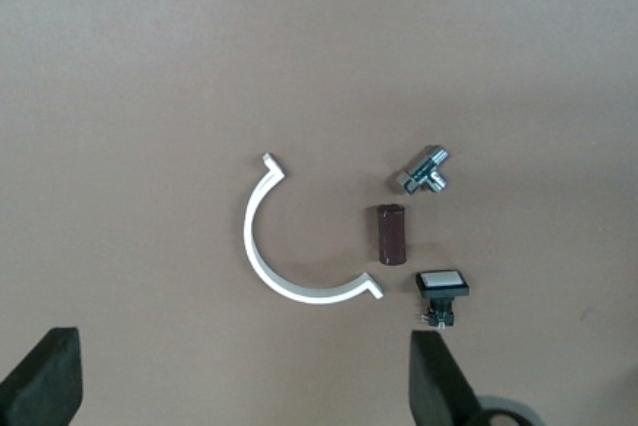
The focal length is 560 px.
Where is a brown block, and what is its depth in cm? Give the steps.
Position in the image: (394, 233)
Edge pixels: (389, 205), (394, 264)
Size in the image = √((394 - 389)² + (264 - 205)²) = 59 px
Physical size ≈ 6.4 cm
Depth = focal length × physical size / size in the image = 560 × 6.4 / 59 = 60.7 cm
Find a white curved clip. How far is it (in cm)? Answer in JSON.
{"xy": [270, 276], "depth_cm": 61.1}
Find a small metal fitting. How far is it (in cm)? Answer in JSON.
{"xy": [427, 171], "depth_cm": 58.8}
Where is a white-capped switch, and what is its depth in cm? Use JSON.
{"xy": [442, 289], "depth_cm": 59.9}
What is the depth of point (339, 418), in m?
0.659
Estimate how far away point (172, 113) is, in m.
0.591
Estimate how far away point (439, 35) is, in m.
0.581
